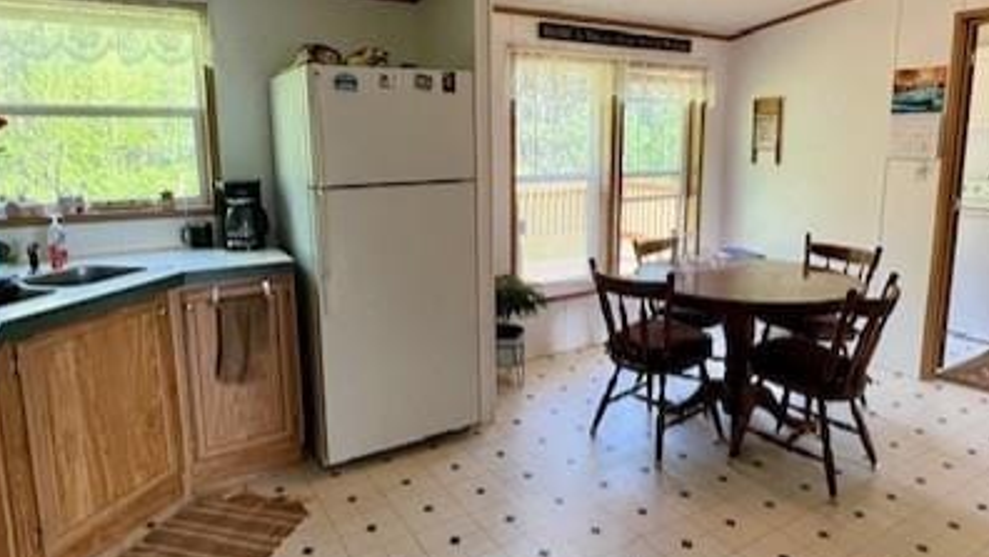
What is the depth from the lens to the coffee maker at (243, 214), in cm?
296.9
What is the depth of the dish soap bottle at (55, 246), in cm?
266.3
